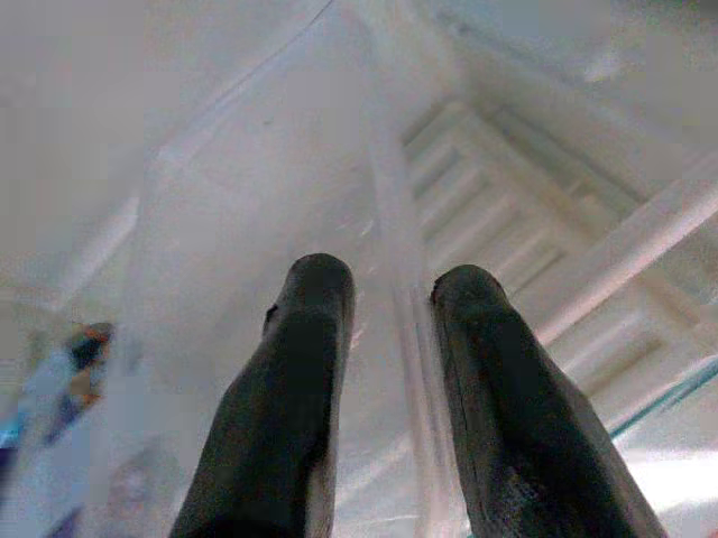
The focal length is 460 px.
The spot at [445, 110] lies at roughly 351 mm from the camera.
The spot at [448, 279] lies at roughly 94 mm from the camera.
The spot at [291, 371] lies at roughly 63 mm from the camera.
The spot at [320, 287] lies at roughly 86 mm from the camera.
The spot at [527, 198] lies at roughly 314 mm from the camera.
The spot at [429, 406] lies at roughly 88 mm from the camera.
